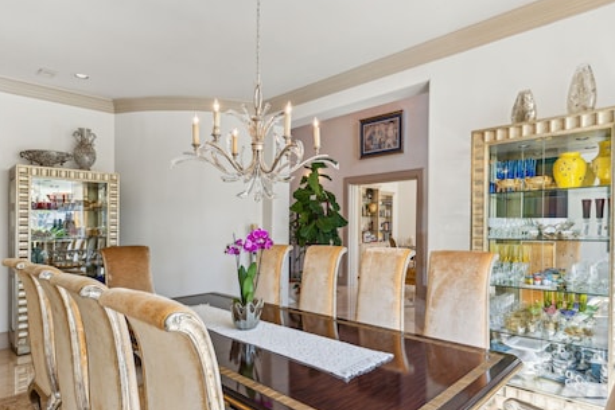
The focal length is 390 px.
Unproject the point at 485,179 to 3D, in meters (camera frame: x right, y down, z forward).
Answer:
(1.28, -0.18, 2.70)

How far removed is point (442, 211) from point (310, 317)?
150 cm

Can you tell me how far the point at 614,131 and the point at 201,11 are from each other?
2.80 m

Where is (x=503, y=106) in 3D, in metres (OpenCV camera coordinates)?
(1.49, -0.74, 2.84)

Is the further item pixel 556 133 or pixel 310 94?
pixel 310 94

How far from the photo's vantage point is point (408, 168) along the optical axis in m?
5.80

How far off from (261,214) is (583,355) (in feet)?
12.5

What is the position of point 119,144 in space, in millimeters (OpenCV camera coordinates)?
(-2318, -750, 5093)

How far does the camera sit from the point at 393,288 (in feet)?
7.84

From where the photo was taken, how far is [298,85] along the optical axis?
438 centimetres

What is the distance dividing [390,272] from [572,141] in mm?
1428

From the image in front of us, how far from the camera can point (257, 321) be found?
7.11 feet

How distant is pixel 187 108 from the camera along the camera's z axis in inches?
197

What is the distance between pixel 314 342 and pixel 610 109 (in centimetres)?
210

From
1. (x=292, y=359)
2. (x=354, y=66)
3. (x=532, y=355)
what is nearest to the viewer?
(x=292, y=359)

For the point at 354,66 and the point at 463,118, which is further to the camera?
the point at 354,66

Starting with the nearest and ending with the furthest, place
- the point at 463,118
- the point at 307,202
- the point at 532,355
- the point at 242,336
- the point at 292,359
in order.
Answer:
1. the point at 292,359
2. the point at 242,336
3. the point at 532,355
4. the point at 463,118
5. the point at 307,202

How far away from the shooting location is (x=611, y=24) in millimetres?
2340

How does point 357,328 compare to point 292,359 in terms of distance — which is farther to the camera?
point 357,328

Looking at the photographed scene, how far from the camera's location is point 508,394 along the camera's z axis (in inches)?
101

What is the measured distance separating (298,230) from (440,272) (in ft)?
8.89

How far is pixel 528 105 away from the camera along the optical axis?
253cm

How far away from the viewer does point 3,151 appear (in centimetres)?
438
